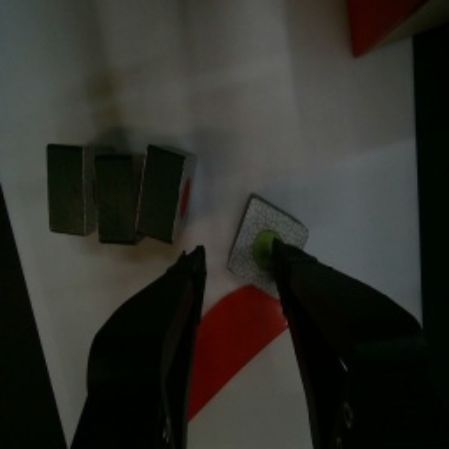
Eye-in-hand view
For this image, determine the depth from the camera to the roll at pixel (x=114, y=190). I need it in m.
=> Close to 0.152 metres.
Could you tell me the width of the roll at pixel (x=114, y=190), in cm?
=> That'd be about 2.4 centimetres.
